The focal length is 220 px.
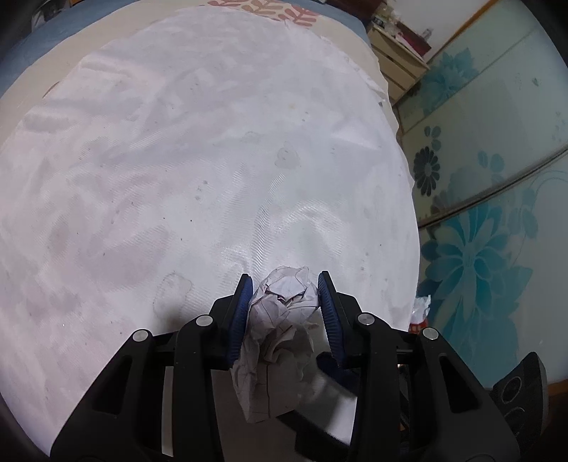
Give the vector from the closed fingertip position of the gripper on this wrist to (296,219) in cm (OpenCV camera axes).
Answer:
(0.9, -4.1, 2.3)

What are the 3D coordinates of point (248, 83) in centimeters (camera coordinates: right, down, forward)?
(-4.3, -17.5, 22.1)

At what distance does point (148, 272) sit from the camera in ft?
0.356

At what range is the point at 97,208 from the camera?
0.373 feet

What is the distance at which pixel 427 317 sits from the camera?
0.699 m

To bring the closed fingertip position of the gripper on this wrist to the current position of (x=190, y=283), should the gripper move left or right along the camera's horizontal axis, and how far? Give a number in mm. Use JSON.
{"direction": "left", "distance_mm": 53}

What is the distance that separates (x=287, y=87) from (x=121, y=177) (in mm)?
212

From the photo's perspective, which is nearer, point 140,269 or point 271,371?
point 271,371

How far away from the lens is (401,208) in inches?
8.82

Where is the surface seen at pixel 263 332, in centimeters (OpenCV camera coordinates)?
(-0.9, 4.5, 8.6)

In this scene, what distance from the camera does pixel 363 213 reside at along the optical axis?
0.620 feet

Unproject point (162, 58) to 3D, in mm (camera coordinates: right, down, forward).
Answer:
(-171, -238, 201)

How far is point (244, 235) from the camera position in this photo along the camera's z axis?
0.446 ft

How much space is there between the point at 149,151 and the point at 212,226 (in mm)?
90

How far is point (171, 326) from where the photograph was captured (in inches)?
3.93

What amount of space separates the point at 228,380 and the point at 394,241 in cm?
19.4

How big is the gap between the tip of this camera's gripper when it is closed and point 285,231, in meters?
0.036

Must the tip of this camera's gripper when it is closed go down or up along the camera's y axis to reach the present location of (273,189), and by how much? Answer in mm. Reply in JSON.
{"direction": "up", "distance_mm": 63}

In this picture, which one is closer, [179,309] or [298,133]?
[179,309]

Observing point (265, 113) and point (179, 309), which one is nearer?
point (179, 309)

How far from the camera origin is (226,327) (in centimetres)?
7.2

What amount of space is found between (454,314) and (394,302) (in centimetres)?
70.7

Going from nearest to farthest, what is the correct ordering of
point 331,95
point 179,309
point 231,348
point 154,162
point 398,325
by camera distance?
point 231,348, point 179,309, point 154,162, point 398,325, point 331,95

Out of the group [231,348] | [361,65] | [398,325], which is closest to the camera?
[231,348]

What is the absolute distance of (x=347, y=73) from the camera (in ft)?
0.882

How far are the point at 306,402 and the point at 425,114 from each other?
5.079 ft

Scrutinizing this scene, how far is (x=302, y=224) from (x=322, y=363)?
9.3cm
